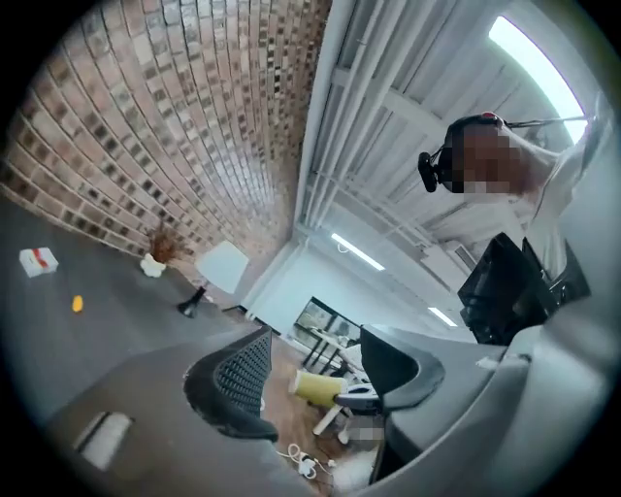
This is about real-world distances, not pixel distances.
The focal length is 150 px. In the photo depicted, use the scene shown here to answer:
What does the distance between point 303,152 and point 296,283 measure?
287.5 centimetres

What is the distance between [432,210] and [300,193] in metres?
2.06

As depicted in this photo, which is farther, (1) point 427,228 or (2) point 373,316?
(2) point 373,316

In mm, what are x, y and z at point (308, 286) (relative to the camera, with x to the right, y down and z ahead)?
(-164, 937, 3624)

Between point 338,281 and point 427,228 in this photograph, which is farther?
point 338,281

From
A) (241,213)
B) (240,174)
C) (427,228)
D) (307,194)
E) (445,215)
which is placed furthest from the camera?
(307,194)

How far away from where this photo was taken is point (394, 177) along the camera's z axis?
67.87 inches

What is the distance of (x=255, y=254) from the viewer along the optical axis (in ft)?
7.61

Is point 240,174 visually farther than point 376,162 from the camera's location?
No

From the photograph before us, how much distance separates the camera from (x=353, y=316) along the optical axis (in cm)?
361.8

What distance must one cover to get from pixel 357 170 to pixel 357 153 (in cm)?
25.9

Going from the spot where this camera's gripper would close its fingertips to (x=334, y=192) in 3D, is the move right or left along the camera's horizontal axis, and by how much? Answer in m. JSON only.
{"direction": "right", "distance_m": 0.279}

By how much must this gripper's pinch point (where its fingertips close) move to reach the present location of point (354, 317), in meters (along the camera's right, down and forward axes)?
(1.051, 1.756, 3.502)

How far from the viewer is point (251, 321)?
3047 mm

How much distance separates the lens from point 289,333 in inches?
127.50

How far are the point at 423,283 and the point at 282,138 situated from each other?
3.88 metres

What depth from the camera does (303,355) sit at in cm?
302.5

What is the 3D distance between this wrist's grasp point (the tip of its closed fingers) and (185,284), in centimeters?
98.7

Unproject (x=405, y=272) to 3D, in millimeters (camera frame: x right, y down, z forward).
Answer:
(2142, 536, 3139)

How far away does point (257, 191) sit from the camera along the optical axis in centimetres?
129.8

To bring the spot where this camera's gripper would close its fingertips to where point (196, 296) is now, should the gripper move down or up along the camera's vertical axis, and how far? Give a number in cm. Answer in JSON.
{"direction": "down", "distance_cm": 14.8}

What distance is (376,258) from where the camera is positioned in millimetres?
3378

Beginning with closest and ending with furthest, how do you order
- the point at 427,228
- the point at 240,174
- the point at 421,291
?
the point at 240,174, the point at 427,228, the point at 421,291

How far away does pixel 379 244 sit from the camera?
9.727ft

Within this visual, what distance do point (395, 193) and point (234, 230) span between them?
2.15m

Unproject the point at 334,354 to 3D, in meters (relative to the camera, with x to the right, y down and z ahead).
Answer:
(0.415, 2.225, 2.703)

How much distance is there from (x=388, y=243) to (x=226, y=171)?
96.84 inches
